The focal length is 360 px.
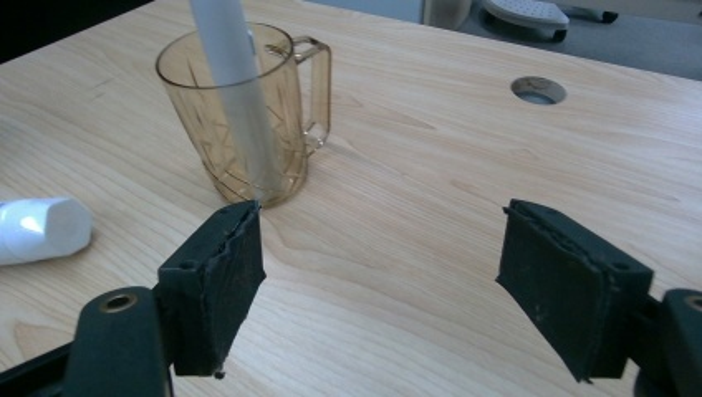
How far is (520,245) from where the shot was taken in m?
0.09

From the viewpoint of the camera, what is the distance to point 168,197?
0.27 metres

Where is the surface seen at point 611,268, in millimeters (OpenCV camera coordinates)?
(47, 13, 64)

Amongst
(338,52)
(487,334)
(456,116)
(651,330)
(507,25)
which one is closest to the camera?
(651,330)

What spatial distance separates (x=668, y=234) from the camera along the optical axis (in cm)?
22.7

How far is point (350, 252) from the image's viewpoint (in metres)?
0.23

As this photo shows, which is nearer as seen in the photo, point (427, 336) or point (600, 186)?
point (427, 336)

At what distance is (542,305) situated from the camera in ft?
0.27

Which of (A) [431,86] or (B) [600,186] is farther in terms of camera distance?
(A) [431,86]

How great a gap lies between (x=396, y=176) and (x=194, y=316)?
21.9 centimetres

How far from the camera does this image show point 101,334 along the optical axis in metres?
0.06

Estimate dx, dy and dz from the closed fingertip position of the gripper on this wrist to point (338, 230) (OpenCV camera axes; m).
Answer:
(-0.017, 0.015, 0.128)

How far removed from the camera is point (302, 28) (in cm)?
45.0

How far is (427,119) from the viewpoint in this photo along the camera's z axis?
1.040ft

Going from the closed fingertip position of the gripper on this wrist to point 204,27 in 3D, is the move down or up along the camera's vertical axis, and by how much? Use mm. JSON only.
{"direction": "up", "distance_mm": 89}

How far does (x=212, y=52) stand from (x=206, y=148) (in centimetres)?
5.8

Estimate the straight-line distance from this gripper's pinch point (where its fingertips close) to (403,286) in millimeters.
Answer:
111

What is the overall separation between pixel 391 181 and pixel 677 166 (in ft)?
0.70

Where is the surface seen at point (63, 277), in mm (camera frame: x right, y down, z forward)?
(-180, 50, 225)

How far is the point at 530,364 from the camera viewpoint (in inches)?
7.06

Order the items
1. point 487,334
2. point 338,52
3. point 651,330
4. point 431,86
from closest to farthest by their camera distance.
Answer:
point 651,330
point 487,334
point 431,86
point 338,52

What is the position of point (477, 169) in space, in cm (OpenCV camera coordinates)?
(9.7, -2.2, 27.3)

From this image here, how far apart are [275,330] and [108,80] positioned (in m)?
0.35

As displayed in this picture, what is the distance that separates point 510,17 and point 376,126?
162.0 cm

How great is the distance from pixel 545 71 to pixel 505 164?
156 mm

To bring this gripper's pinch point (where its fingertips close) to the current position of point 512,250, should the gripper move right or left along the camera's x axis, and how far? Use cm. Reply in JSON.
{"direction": "right", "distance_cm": 3.3}
